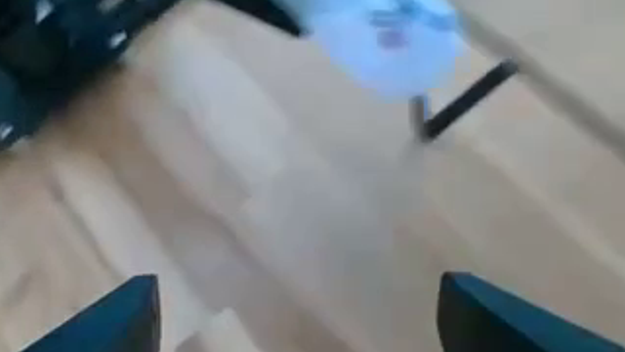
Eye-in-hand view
Estimate the camera's range to the surface at (495, 220).
=> 15.0 inches
Could you estimate how far the surface at (403, 255) is from the camera?
=> 15.0 inches
The surface at (235, 280) vs the surface at (18, 85), which is nearer the lens?
=> the surface at (235, 280)
Compute the depth of the surface at (145, 79) in camera coordinates.
=> 18.6 inches
